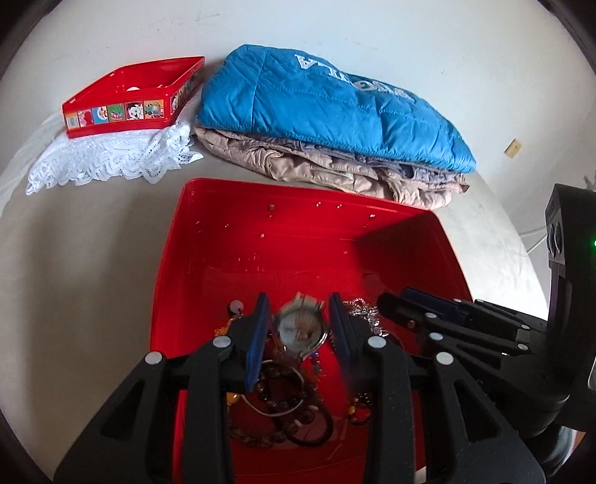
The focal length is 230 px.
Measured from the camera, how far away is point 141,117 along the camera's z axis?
0.241 meters

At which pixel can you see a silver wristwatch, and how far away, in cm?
(300,329), 11.1 cm

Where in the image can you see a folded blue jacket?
(317, 107)

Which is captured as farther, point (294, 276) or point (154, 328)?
point (294, 276)

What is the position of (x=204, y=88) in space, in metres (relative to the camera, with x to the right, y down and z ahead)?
(-0.122, -0.200, 0.232)

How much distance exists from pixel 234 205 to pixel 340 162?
17.5 cm

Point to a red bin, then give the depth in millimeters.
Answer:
(261, 230), 225 millimeters

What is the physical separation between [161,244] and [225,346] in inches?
6.36

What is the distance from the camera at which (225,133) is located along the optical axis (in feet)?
0.894

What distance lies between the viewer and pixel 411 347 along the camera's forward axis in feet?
0.640

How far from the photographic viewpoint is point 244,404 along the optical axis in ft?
0.447

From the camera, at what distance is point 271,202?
0.195 metres

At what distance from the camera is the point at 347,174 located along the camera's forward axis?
0.300 meters

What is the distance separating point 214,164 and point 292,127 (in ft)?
0.362

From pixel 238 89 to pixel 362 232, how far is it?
0.229 m

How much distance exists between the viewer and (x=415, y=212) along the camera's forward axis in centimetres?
22.4

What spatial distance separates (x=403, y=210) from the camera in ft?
0.728

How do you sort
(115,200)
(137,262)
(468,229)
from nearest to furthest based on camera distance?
(137,262) → (115,200) → (468,229)

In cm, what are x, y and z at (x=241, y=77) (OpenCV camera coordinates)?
(-7.3, -21.4, 23.5)

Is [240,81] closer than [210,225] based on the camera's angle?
No
